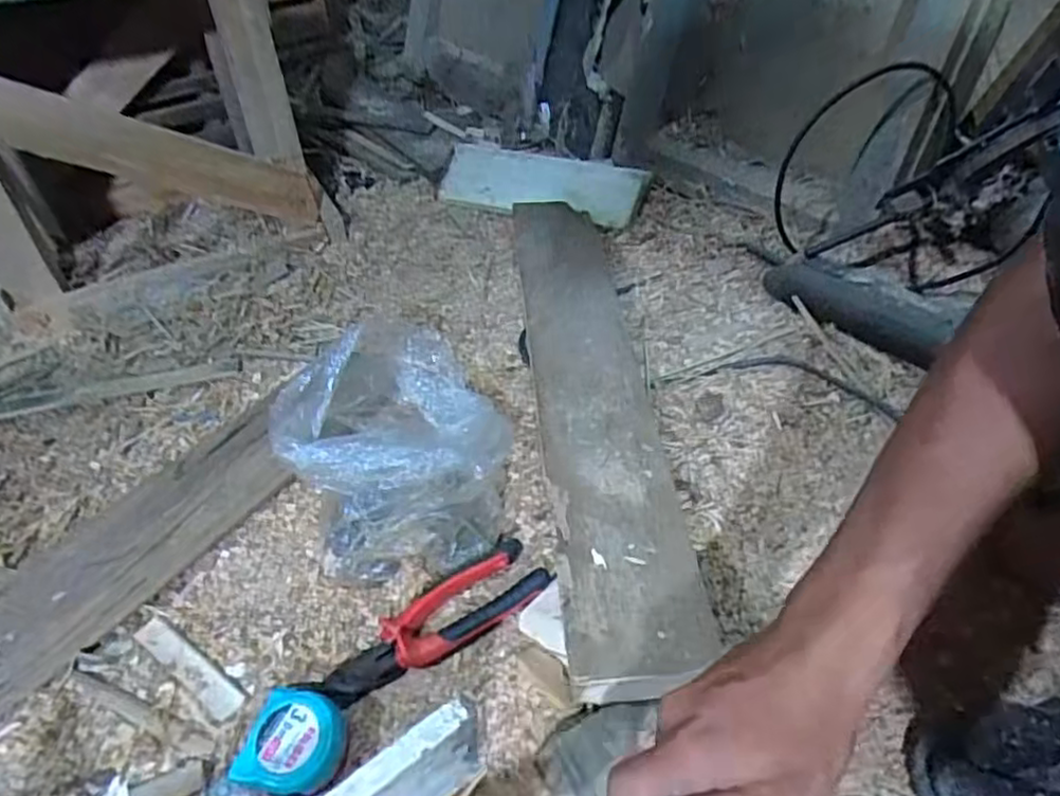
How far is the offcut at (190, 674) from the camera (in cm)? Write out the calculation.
Edges: (145, 623), (236, 713)
True size ≈ 9.0 cm
Size in the image = √((236 - 145)² + (713 - 623)²) = 128 px
Focal length ≈ 750 px
Depth = focal length · true size / size in the image = 750 · 9.0 / 128 = 52.7 cm
